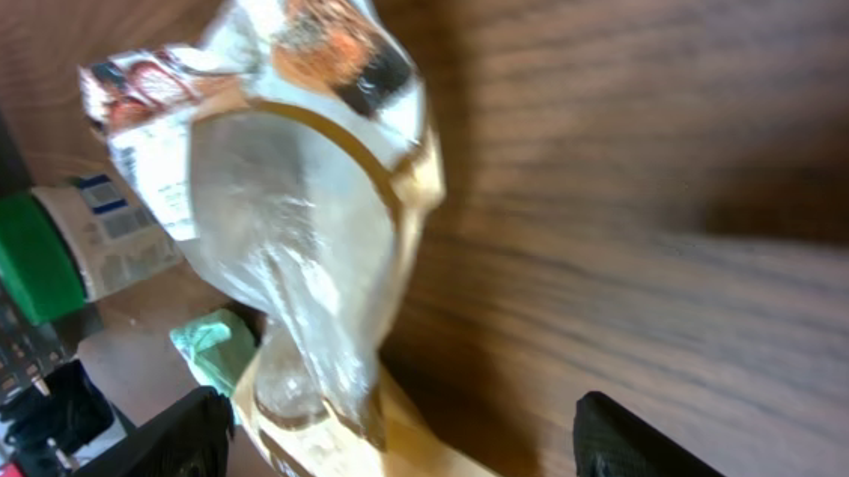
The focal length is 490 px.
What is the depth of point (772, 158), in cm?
9.3
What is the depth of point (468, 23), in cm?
12.2
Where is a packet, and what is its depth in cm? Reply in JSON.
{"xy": [264, 125], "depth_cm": 12.9}
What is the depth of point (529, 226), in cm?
13.5
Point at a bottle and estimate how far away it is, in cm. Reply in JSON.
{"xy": [74, 240], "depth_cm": 23.7}
